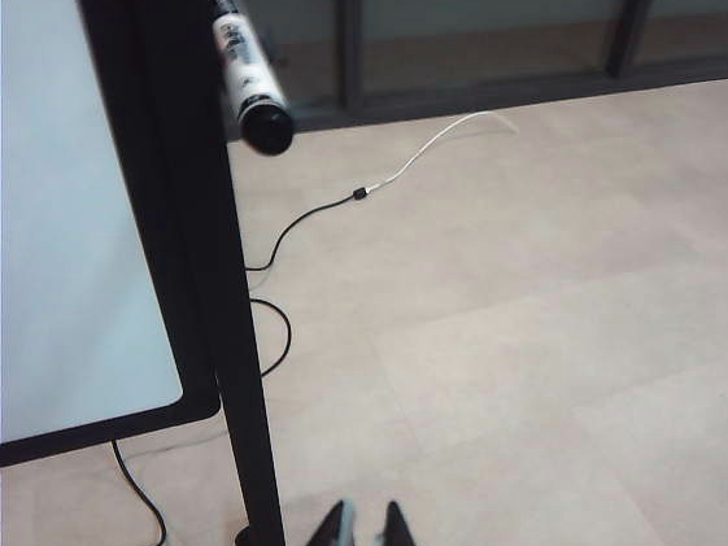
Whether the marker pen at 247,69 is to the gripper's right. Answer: no
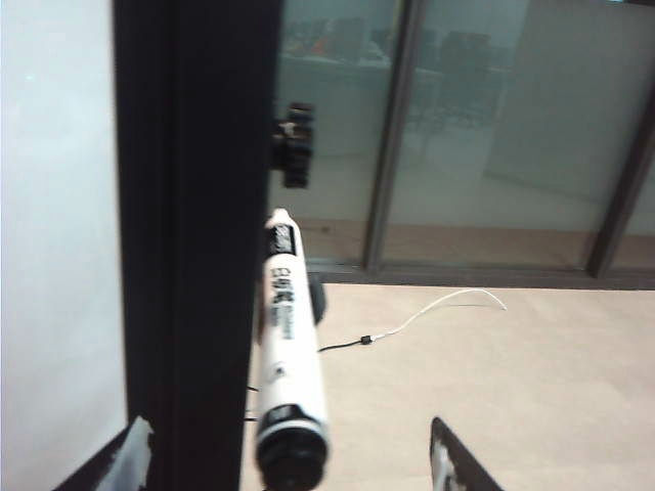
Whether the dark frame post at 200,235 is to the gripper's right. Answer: no
